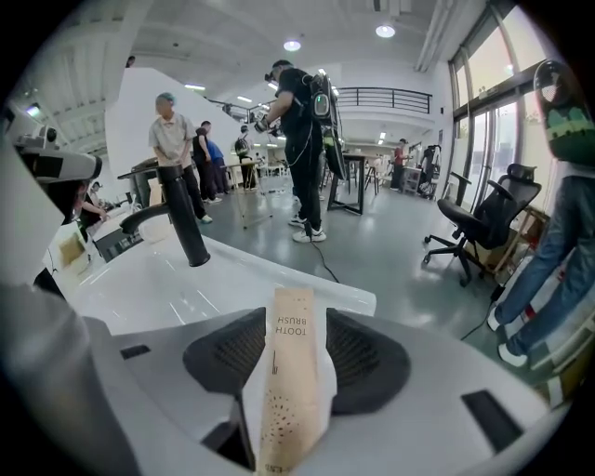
1. Quick one: the toothbrush seen at (287, 373) or pixel (395, 237), which is farther out from the camera?
Looks like pixel (395, 237).
2. Which of pixel (227, 283) and pixel (241, 245) is the camera farther from?
That's pixel (241, 245).
3. Depth reading at pixel (182, 205)?
Around 18.0 cm.
4. Depth order question: does pixel (418, 177) come after pixel (409, 294) going away from the camera? Reply YES or NO.
YES
5. Estimate the distance from the camera to pixel (373, 243).
Estimated at 116.8 cm.
6. So how far is the toothbrush seen at (287, 373) from pixel (409, 294)?
About 93.5 cm apart.
